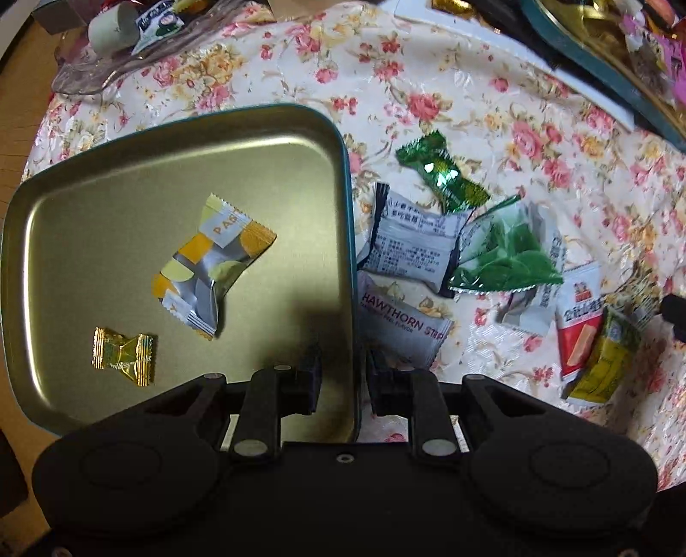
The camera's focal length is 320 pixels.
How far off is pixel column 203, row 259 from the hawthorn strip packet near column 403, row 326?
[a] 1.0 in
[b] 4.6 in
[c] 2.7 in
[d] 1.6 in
[b] 4.6 in
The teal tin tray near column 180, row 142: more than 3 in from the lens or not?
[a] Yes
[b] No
[a] Yes
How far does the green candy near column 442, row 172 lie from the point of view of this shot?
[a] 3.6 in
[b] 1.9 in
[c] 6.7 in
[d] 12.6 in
[c] 6.7 in
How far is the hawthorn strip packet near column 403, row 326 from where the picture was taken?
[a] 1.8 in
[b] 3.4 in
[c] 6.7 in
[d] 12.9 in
[c] 6.7 in
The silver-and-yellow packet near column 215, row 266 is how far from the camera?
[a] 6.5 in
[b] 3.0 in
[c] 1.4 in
[a] 6.5 in
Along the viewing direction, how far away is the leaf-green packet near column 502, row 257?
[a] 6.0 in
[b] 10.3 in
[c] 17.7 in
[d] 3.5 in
[a] 6.0 in
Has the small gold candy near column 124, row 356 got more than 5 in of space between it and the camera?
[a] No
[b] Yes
[b] Yes
